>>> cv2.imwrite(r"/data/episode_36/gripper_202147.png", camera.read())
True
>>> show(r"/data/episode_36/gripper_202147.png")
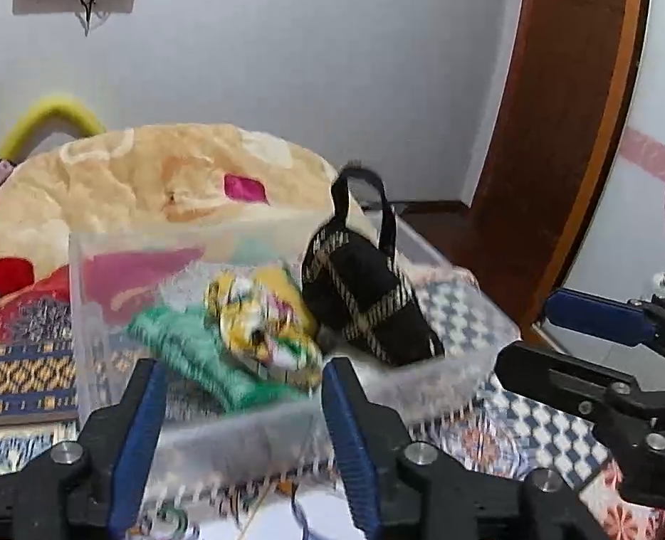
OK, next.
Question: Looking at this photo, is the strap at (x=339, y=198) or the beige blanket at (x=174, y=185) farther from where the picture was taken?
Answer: the beige blanket

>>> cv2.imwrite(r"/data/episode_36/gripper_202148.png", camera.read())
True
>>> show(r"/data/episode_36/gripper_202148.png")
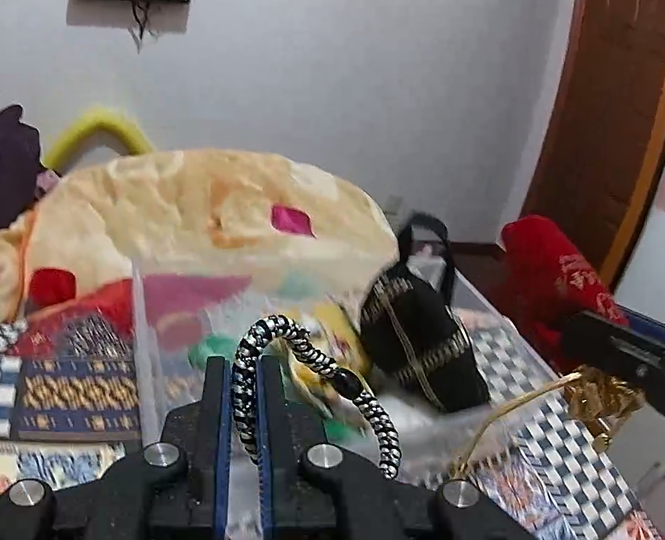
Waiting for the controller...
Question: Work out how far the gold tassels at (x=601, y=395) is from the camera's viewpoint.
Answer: ~157 millimetres

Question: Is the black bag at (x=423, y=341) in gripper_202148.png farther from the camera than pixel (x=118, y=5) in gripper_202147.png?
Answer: no

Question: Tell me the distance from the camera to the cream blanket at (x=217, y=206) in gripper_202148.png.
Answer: ~773 millimetres

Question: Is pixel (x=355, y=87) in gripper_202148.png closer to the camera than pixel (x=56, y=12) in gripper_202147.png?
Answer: no

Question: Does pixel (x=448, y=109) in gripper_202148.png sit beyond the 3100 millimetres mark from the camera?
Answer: no

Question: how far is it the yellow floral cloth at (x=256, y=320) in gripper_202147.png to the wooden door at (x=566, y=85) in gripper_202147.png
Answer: ~2234 millimetres

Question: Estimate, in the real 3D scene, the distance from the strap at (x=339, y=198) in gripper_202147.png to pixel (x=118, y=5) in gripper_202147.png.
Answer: ~1395 millimetres

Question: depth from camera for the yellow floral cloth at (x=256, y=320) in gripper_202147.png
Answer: ~207 millimetres

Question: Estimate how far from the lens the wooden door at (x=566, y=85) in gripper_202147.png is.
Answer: ~1824 millimetres

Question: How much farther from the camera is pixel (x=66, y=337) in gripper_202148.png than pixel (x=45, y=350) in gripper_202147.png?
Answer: 96 millimetres

